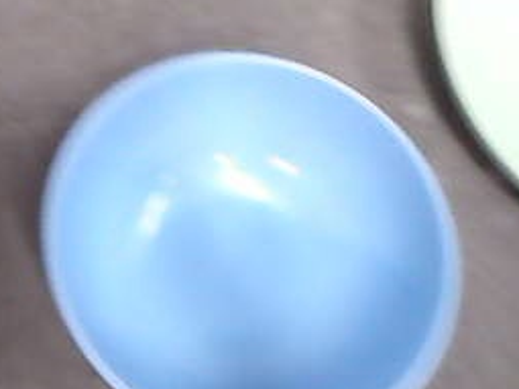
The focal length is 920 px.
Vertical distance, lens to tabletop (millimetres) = 330
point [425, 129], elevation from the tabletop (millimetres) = 0
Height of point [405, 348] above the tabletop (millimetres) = 42
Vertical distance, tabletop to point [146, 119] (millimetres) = 41
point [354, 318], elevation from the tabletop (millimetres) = 19
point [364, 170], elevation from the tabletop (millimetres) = 32
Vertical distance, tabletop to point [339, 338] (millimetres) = 18
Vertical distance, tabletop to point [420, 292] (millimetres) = 37
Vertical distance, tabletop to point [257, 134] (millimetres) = 27
